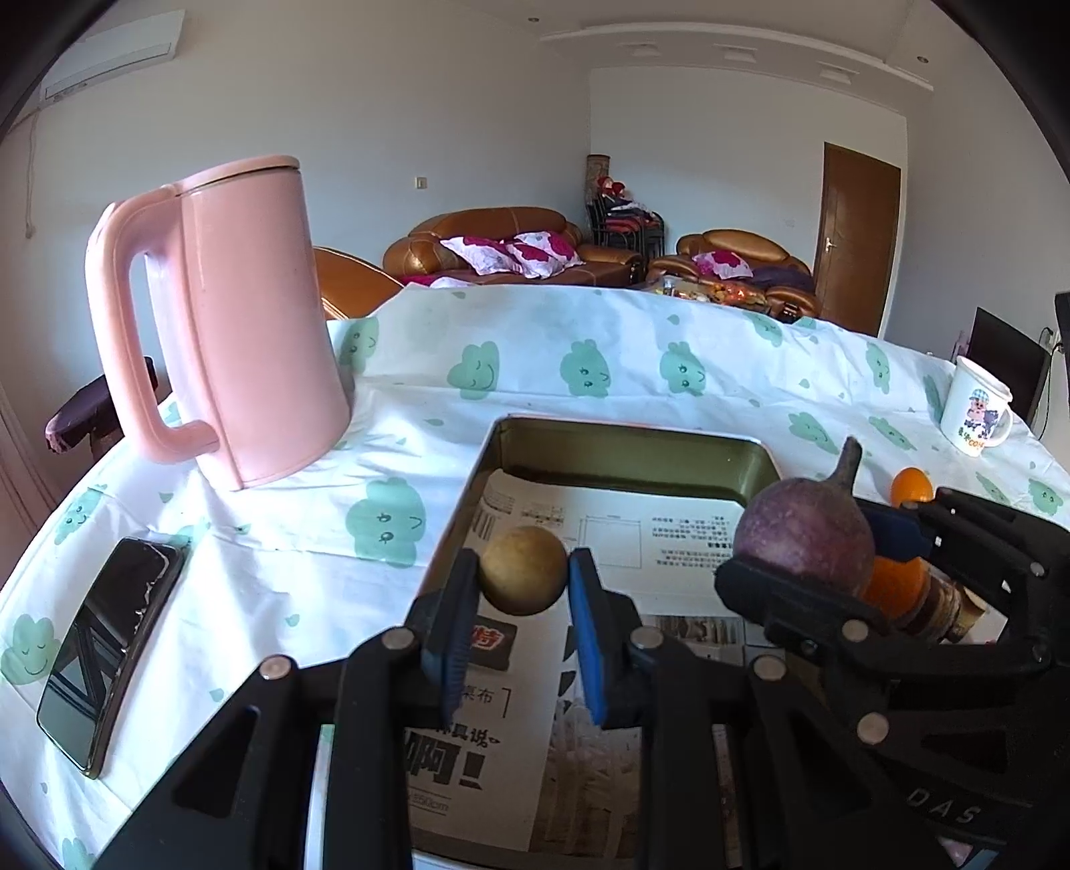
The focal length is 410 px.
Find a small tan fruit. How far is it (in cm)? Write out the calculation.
Location: (522, 568)
Edges: (522, 525), (526, 615)
Size in pixels = √((526 − 522)² + (615 − 525)²) = 90 px
Actual size ≈ 2.5 cm
Depth = focal length × actual size ÷ size in pixels = 410 × 2.5 ÷ 90 = 11.4 cm
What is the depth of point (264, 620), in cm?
15.1
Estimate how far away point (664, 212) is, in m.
3.61
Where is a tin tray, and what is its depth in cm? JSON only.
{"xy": [708, 461], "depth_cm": 21.0}
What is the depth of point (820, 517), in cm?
8.9
